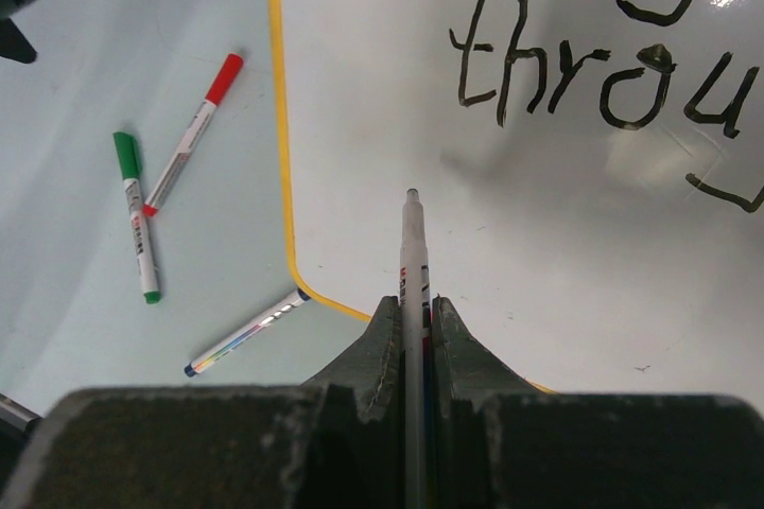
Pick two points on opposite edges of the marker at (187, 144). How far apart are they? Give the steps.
Real span ≈ 14.2 cm
Edge pixels: (147, 215), (238, 55)
Span in pixels = √((238 - 147)² + (215 - 55)²) = 184 px
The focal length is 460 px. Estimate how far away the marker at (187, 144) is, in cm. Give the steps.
Depth = focal length · real span / span in pixels = 460 · 14.2 / 184 = 35.5 cm
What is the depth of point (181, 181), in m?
0.353
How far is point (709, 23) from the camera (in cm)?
14.0
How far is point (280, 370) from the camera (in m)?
0.317
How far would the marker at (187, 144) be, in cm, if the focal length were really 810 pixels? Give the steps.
Depth = focal length · real span / span in pixels = 810 · 14.2 / 184 = 62.5 cm
